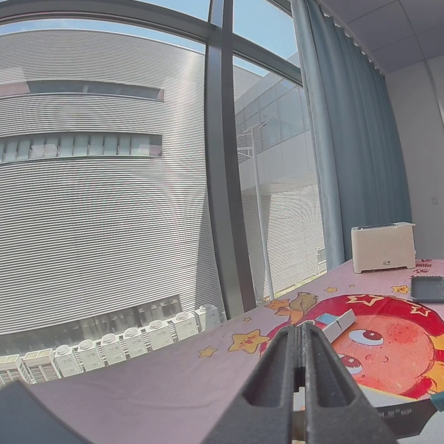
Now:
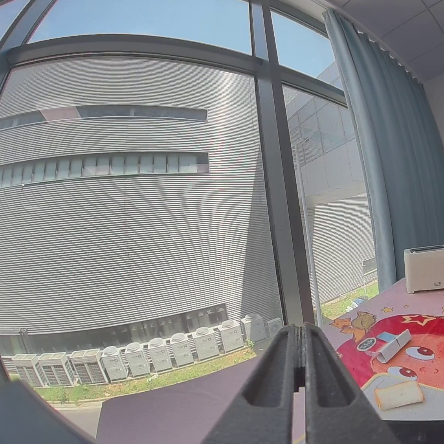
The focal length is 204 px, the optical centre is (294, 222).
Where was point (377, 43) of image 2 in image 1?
[342, 28]
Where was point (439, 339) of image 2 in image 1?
[389, 321]
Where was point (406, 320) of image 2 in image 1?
[351, 300]
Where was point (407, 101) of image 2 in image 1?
[366, 88]
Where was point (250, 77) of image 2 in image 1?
[202, 47]
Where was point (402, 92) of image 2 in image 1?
[362, 79]
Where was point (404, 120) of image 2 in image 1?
[361, 104]
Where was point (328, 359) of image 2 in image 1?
on the gripper
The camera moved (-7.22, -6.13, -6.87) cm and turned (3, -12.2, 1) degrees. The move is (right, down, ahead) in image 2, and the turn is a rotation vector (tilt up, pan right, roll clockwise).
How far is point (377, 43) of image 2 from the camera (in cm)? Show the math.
Same point in image 1: (342, 28)
Lens distortion: too large to triangulate
Estimated depth ≈ 169.9 cm
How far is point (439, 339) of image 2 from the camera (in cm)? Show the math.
Same point in image 1: (389, 321)
Lens distortion: too large to triangulate
Estimated depth ≈ 38.5 cm
